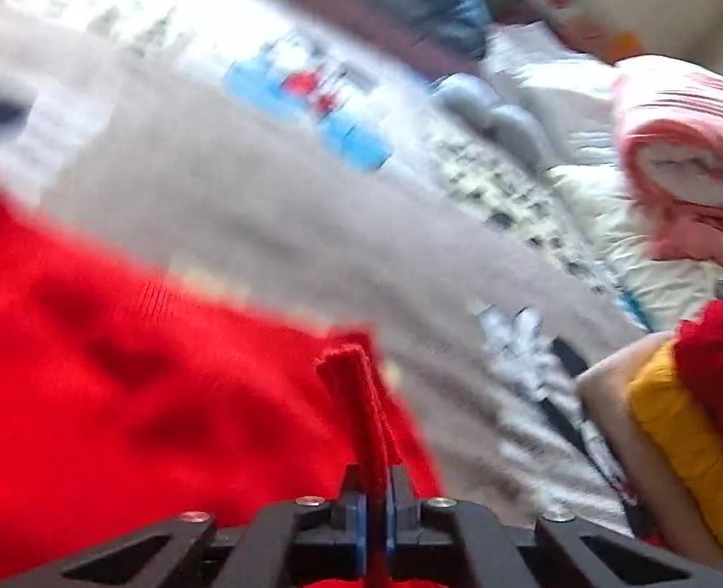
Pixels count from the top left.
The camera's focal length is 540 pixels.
From where the picture was taken, the point at (691, 134) is about 689 millimeters away.
Depth-wise, of the point at (590, 433) and the point at (115, 381), the nearer is the point at (115, 381).
The point at (168, 506) has a depth from the camera of 168 millimeters.
Looking through the camera, the point at (21, 528) is about 129 millimeters away.
Along the camera's viewing axis, the point at (619, 107) is 898 millimeters out.
distance from the point at (168, 506) to the point at (691, 134) is roughly 843 millimeters
